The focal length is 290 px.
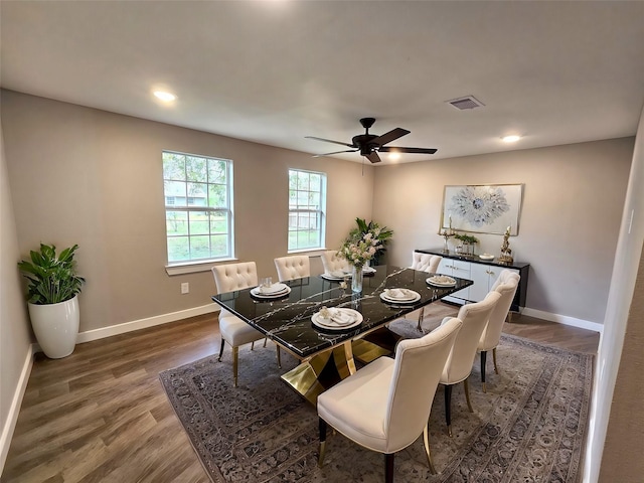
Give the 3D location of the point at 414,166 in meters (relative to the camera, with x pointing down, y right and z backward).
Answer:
(-1.42, 1.74, -5.43)

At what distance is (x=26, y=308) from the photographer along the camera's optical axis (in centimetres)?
270

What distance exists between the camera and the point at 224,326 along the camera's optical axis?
8.34ft

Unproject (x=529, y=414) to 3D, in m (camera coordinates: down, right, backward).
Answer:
(1.29, 1.55, -2.14)

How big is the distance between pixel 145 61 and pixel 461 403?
11.1ft

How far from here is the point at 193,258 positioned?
393 centimetres

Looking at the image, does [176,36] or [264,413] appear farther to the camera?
[264,413]

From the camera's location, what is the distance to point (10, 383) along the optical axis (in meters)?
2.00

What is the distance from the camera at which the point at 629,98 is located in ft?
7.38

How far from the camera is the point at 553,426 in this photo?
2.03m

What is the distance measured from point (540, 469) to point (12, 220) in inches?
172

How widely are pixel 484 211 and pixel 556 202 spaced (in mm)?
903

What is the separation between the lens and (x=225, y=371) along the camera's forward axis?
2594 millimetres

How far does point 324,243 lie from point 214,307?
2.29 meters

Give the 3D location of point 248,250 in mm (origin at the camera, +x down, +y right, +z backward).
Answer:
(129, -1115, -4332)

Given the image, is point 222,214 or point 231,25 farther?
point 222,214

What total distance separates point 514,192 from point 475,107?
7.55ft

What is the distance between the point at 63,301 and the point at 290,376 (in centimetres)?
224

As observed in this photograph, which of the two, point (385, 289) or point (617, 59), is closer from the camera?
point (617, 59)

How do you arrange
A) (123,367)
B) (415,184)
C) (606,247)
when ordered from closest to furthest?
(123,367) → (606,247) → (415,184)

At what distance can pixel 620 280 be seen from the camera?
199 centimetres

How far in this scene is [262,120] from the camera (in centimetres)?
313

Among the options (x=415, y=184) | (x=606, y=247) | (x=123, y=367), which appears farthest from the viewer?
(x=415, y=184)
